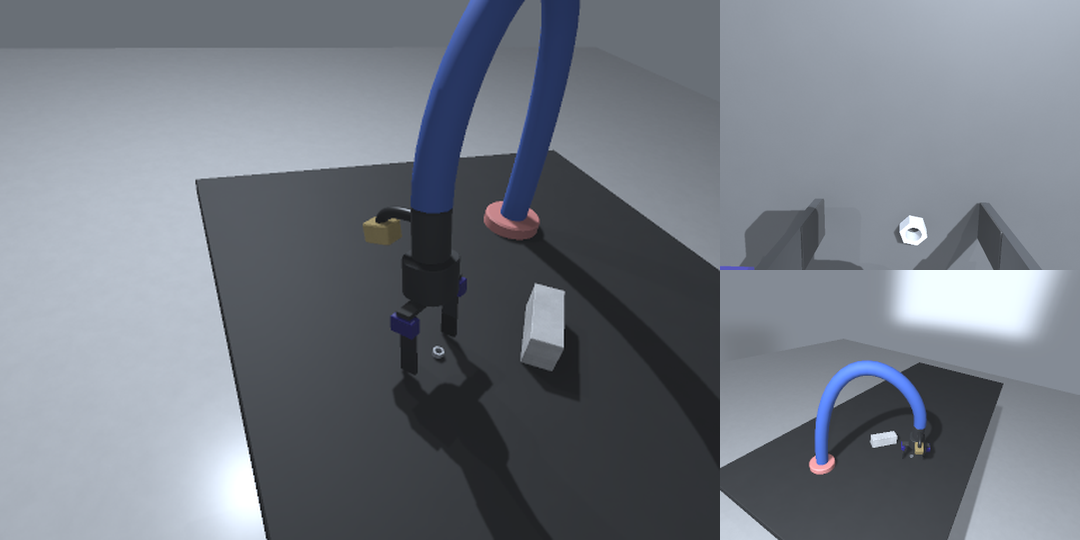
<question>hey which is further back, the point at 802,248 or the nut seen at 912,235</question>
<answer>The nut seen at 912,235</answer>
<question>hey which is further back, the point at 751,229 or the point at 931,23</question>
<answer>The point at 751,229</answer>
<question>From the camera, how far is the point at 916,179 (centimetres)?</question>
<answer>Approx. 13.4 centimeters</answer>
<question>How far does the nut seen at 912,235 sit from the point at 916,179 (centimetres)?</question>
<answer>Approx. 3.3 centimeters</answer>
<question>Estimate depth: the point at 973,266. (in centimetres)</question>
<answer>Approx. 15.3 centimeters</answer>
<question>how far away is the point at 802,248 from the point at 731,198
(in centimetres)</question>
<answer>Approx. 6.0 centimeters</answer>
<question>How far do you reckon the point at 1033,246 is from the point at 931,23 (centimetres)?</question>
<answer>Approx. 13.0 centimeters</answer>
